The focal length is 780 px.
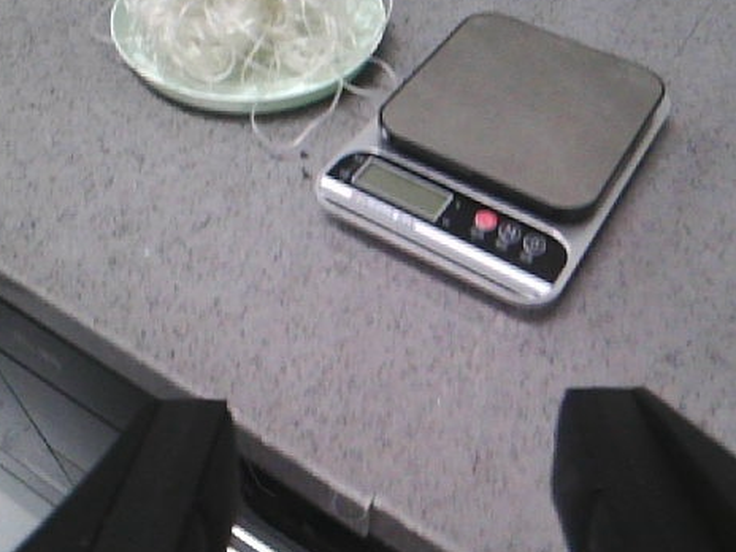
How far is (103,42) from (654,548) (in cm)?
53.4

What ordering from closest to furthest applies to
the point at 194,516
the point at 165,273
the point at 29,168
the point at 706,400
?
the point at 194,516 → the point at 706,400 → the point at 165,273 → the point at 29,168

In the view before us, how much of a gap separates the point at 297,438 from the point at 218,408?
26.2 centimetres

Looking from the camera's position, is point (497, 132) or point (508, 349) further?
point (497, 132)

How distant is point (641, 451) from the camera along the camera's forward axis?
0.097m

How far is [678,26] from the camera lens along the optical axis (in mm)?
572

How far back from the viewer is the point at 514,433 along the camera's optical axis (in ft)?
1.207

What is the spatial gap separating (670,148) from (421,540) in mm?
297

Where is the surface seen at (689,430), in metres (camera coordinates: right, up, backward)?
(0.039, -0.019, -0.095)

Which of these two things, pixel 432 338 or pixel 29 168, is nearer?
pixel 432 338

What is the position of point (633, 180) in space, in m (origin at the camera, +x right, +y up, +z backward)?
(0.162, 0.058, -0.472)

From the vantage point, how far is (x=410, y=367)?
0.388 meters

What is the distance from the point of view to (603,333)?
40.3 centimetres

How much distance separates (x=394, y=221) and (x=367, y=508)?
14.8 centimetres

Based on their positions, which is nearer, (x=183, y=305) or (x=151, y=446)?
(x=151, y=446)

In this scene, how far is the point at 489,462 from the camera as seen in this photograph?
1.178 feet

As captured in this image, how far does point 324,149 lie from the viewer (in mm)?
480

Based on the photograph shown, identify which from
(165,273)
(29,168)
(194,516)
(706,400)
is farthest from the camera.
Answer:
(29,168)

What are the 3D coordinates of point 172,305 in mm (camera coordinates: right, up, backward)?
(-101, -15, -405)

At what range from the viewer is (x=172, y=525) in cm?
8.4

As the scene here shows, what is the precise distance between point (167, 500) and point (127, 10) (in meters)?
0.486

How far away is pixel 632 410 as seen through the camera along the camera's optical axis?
0.345 ft

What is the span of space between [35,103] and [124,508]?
1.525ft
